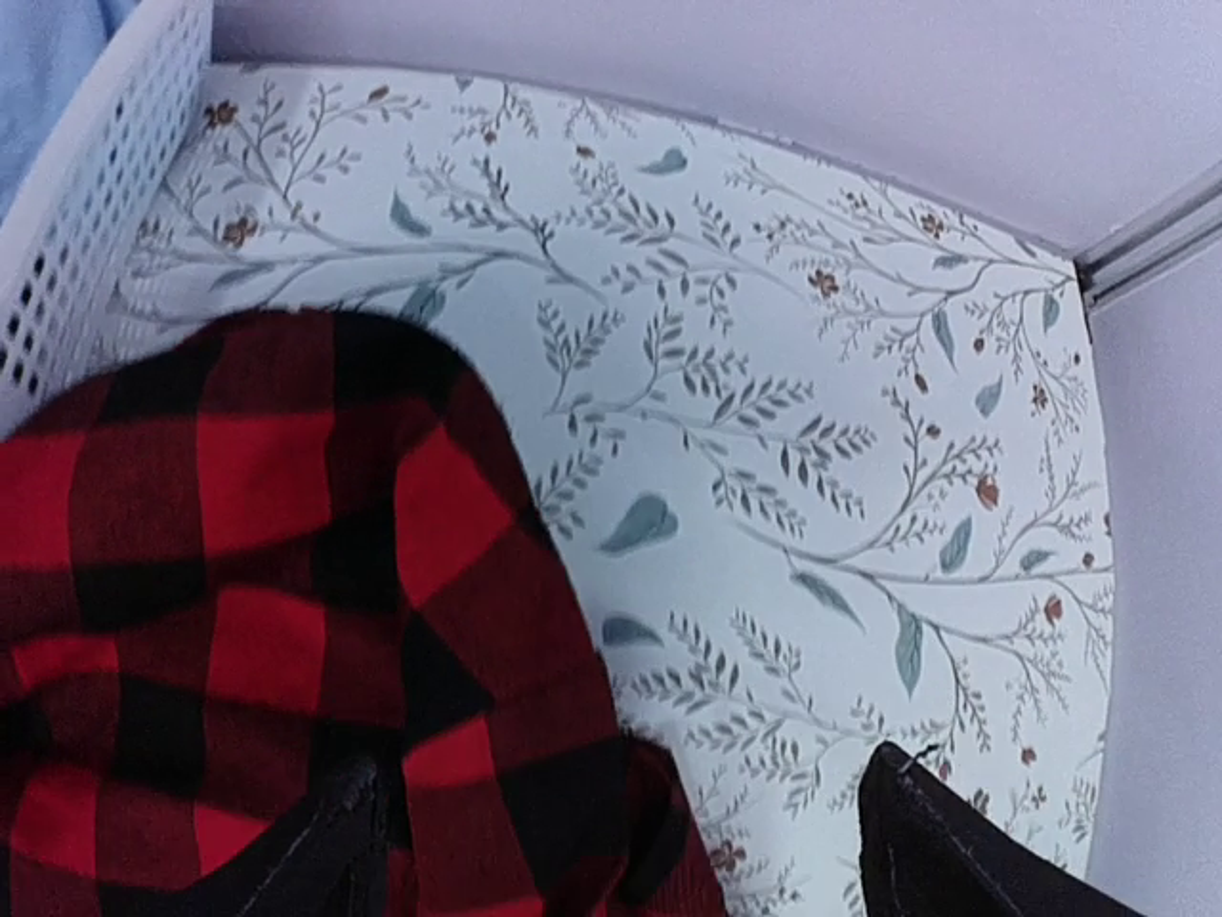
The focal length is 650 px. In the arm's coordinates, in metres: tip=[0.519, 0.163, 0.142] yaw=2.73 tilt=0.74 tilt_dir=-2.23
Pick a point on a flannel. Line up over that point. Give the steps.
Flannel: at (281, 568)
Where the gripper would land: (564, 728)
Error right in the picture ≈ -0.086 m
Error up in the picture ≈ 0.042 m
Picture right, in the arm's axes = (cos(yaw), sin(yaw)) = (cos(2.73), sin(2.73)) = (-0.916, 0.400)
Picture up, in the arm's axes = (-sin(yaw), cos(yaw)) = (-0.400, -0.916)
Move = error right × picture right + error up × picture up = -0.086 × (-0.916, 0.400) + 0.042 × (-0.400, -0.916) = (0.062, -0.073) m
New position = tip + move = (0.519, 0.163) + (0.062, -0.073) = (0.581, 0.090) m
Length of the move = √(0.062² + (-0.073)²) = 0.096 m
Lined up before the move (within 0.02 m)? 0.096 ≥ 0.02, so no
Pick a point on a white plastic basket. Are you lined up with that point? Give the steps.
White plastic basket: at (69, 228)
Where the gripper would land: (564, 728)
Error right in the picture ≈ -0.165 m
Error up in the picture ≈ 0.138 m
Picture right, in the arm's axes = (cos(yaw), sin(yaw)) = (cos(2.73), sin(2.73)) = (-0.916, 0.400)
Picture up, in the arm's axes = (-sin(yaw), cos(yaw)) = (-0.400, -0.916)
Move = error right × picture right + error up × picture up = -0.165 × (-0.916, 0.400) + 0.138 × (-0.400, -0.916) = (0.096, -0.192) m
New position = tip + move = (0.519, 0.163) + (0.096, -0.192) = (0.615, -0.029) m
Length of the move = √(0.096² + (-0.192)²) = 0.215 m
Lined up (within 0.02 m)? 0.215 ≥ 0.02, so no
